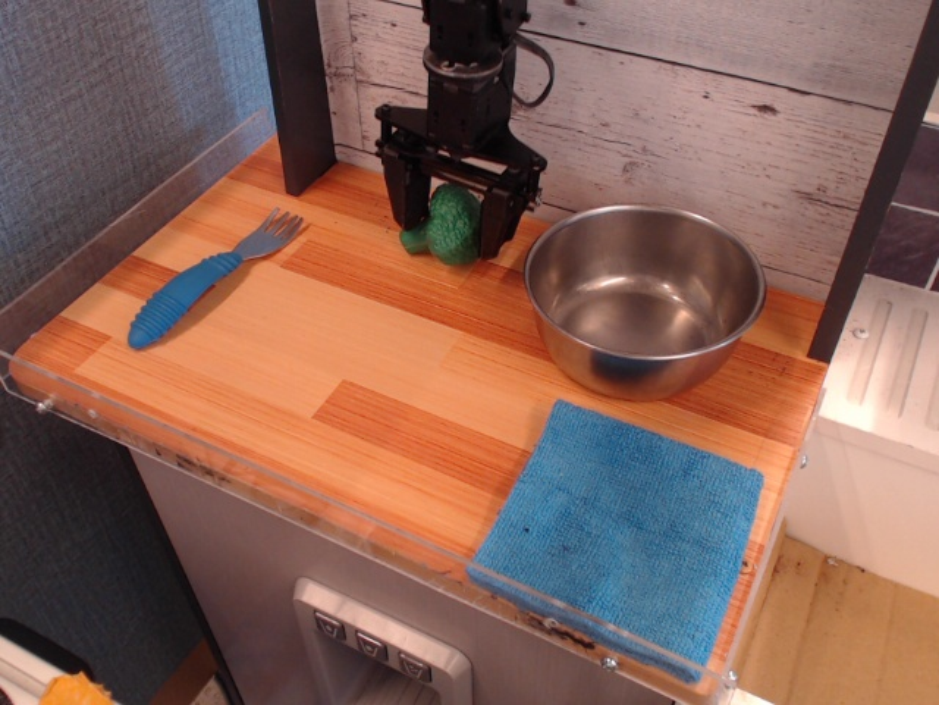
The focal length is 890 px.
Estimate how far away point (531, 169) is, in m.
0.46
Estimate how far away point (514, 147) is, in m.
0.47
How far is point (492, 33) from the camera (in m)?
0.43
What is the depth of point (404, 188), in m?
0.50
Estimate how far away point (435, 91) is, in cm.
45.2
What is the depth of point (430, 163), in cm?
49.2
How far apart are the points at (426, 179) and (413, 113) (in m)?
0.05
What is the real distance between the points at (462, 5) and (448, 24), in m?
0.01
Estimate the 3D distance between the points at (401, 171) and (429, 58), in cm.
7.2
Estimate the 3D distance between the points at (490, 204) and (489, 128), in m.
0.04
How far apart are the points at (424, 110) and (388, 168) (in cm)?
3.7
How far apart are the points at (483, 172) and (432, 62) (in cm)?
7.0
